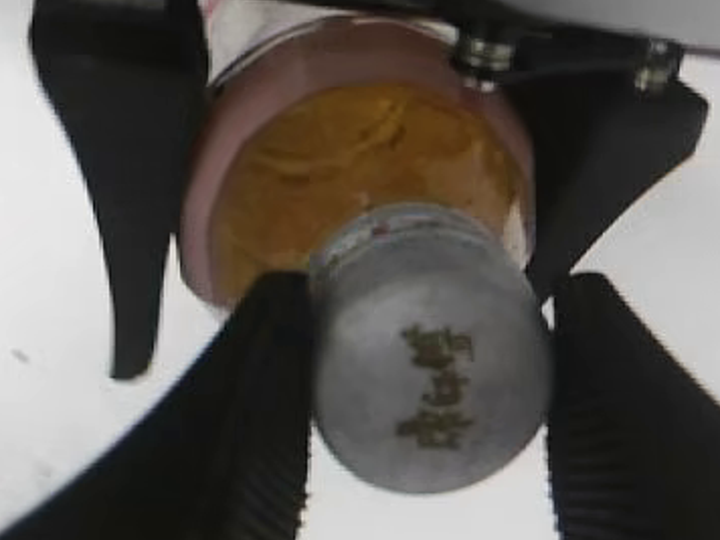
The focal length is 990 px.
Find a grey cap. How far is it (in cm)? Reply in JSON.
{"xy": [431, 385], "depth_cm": 10.6}
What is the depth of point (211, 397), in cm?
8.9
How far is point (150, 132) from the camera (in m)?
0.138
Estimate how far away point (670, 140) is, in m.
0.171
